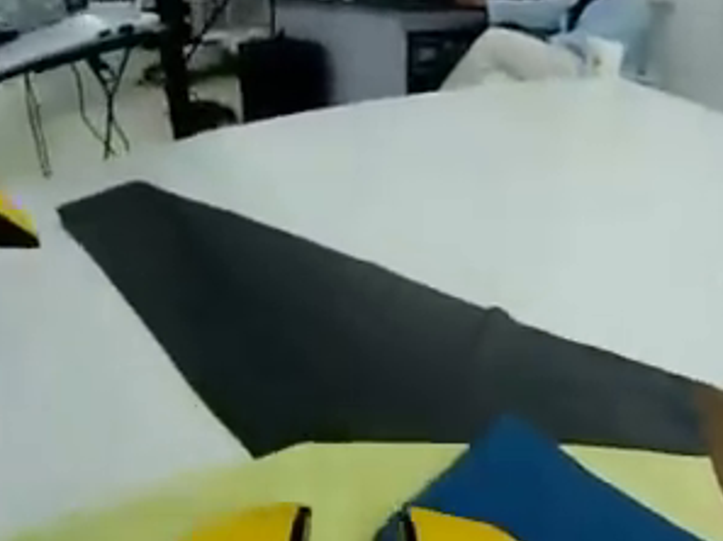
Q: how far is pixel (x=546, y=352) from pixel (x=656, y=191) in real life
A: Approximately 10.8 inches
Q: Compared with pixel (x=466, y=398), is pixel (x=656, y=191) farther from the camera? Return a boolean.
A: True
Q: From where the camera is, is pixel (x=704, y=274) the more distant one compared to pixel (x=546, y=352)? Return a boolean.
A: True
